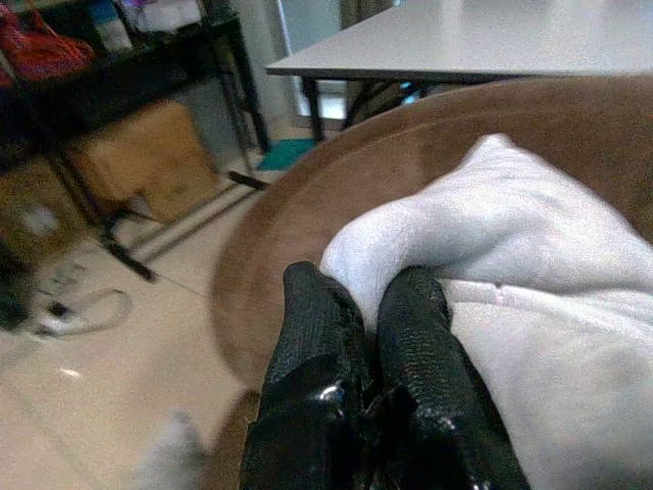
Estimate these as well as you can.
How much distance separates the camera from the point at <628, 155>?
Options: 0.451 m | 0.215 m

0.451 m

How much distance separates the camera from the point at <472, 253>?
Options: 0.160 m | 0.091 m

0.091 m

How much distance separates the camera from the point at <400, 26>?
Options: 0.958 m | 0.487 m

0.958 m

